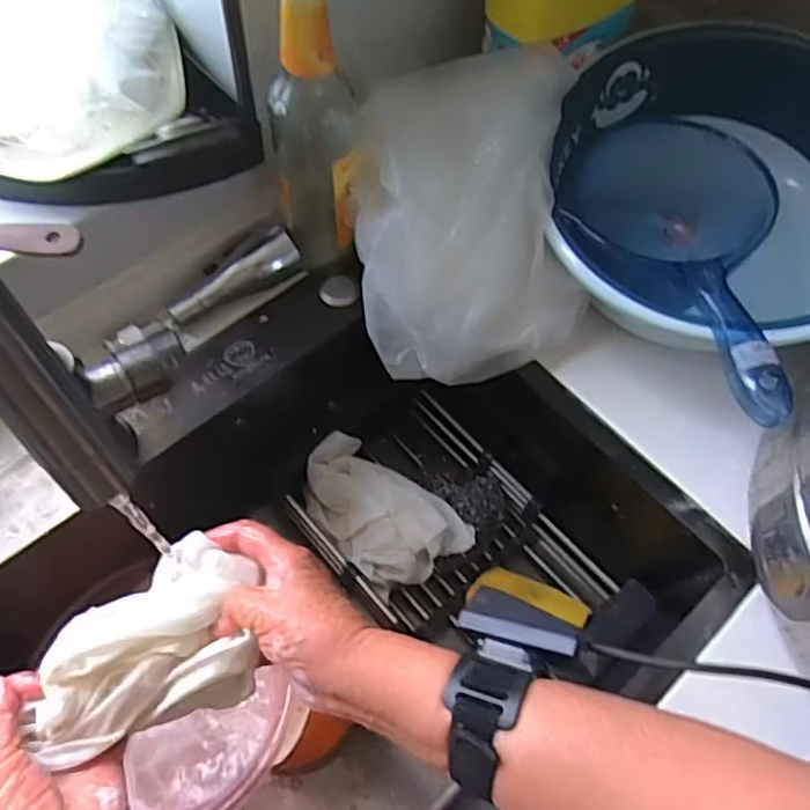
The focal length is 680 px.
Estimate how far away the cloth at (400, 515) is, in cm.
64.1
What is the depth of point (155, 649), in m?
0.352
